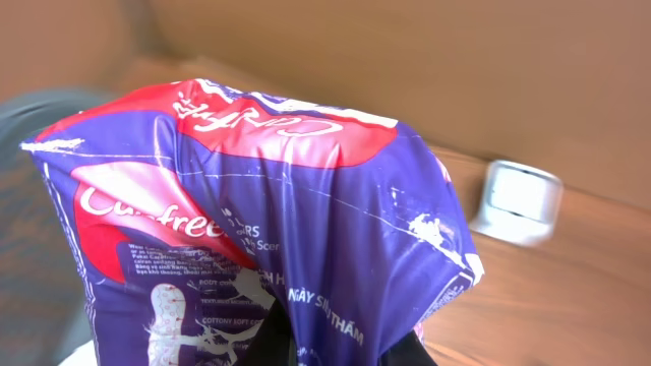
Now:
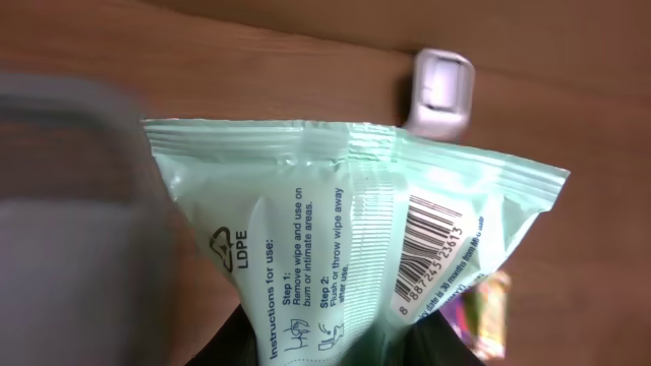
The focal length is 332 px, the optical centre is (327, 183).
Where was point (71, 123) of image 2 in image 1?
hidden
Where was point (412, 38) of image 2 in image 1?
[490, 148]
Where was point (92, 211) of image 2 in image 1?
hidden
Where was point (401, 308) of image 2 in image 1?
moved
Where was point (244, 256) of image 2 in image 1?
moved
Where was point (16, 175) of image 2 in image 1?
hidden
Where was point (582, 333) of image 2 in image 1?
out of view
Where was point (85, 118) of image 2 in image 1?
hidden
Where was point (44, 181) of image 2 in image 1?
hidden
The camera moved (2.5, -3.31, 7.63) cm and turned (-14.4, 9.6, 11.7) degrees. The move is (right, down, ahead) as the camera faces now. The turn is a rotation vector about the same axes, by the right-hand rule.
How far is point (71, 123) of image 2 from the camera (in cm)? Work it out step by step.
Match in image 1: hidden, so can't triangulate
Depth by eye ≈ 45.5 cm
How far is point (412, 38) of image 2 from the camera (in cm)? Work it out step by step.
Match in image 1: (490, 148)
Lens distortion: small
Corrected for the turn = (490, 148) rotated by (14.4, -9.6, -11.7) degrees = (416, 37)
Disparity in x = 416 − 412 = 4 px, too small to triangulate
Depth by eye ≈ 58.5 cm
